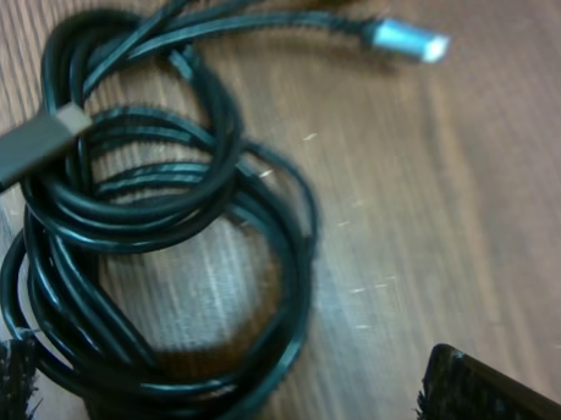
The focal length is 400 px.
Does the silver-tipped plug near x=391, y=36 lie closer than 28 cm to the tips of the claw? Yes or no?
yes
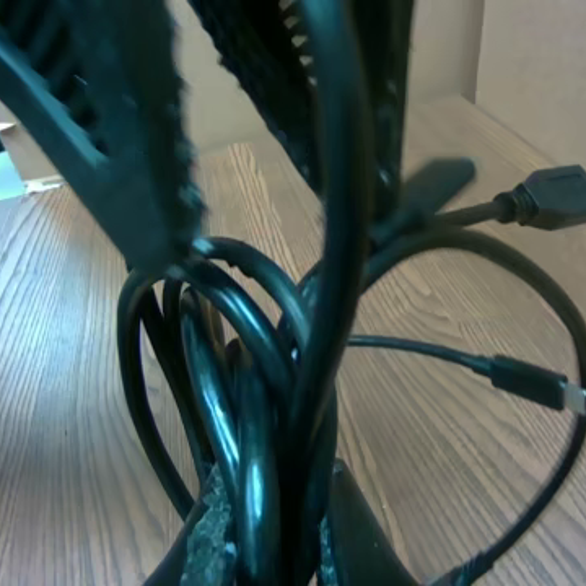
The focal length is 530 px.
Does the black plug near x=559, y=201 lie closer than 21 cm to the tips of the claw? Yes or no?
yes
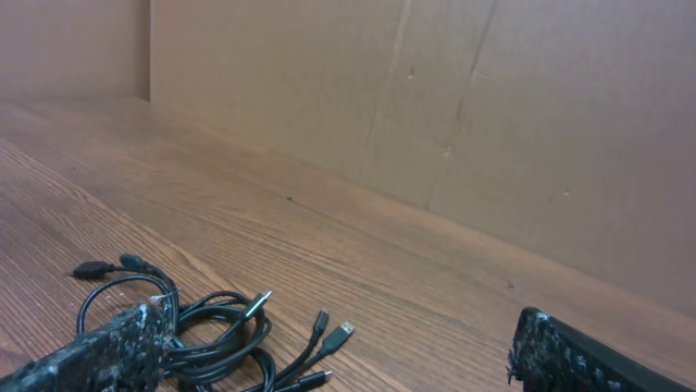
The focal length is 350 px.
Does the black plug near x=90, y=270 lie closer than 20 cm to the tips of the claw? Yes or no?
no
